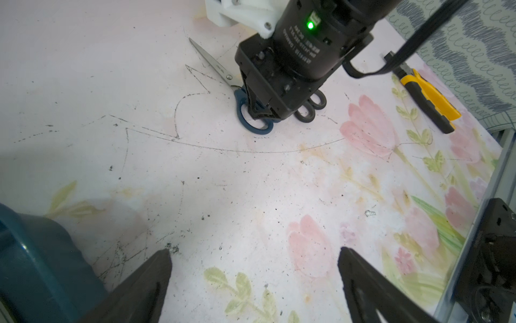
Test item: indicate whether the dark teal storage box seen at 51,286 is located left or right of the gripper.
left
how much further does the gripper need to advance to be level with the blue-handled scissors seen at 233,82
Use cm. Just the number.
20.6
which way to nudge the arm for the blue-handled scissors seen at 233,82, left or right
left
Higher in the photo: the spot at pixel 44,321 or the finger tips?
the finger tips
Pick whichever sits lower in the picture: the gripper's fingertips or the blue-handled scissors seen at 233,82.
the gripper's fingertips
